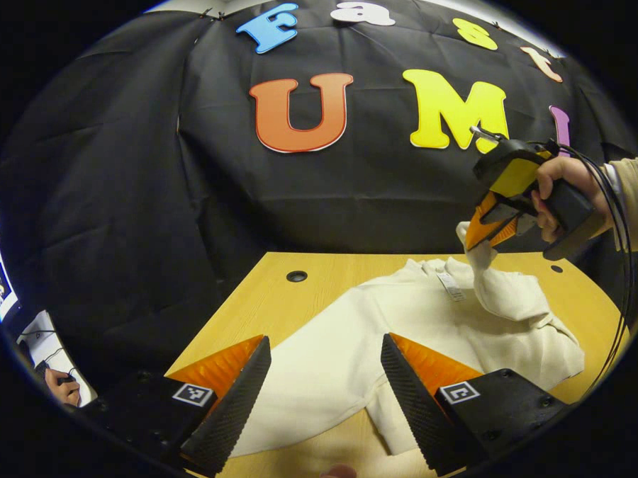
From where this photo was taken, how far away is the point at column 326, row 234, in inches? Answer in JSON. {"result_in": 25.6}
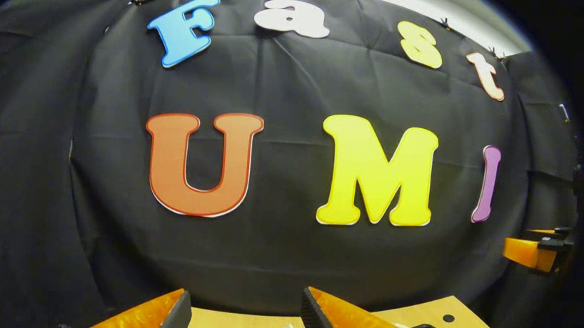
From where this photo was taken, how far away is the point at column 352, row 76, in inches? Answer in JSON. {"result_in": 12.0}
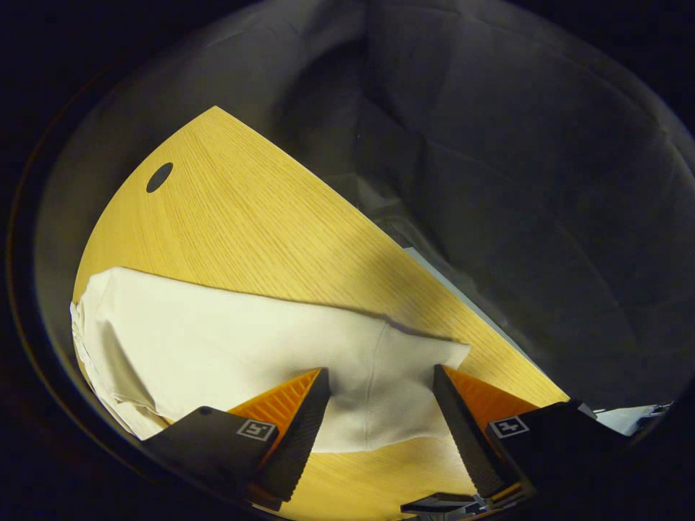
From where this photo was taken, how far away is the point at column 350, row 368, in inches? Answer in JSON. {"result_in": 5.8}
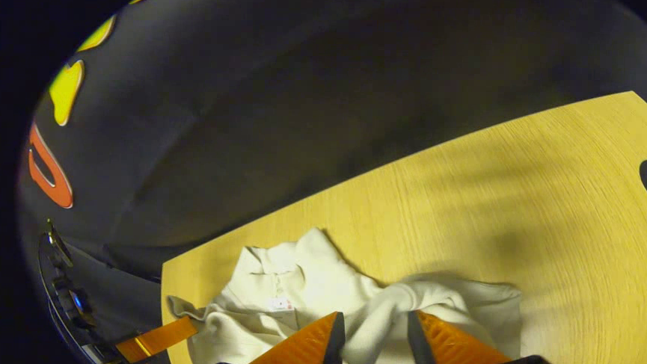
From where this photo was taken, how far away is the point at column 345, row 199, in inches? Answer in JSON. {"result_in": 12.8}
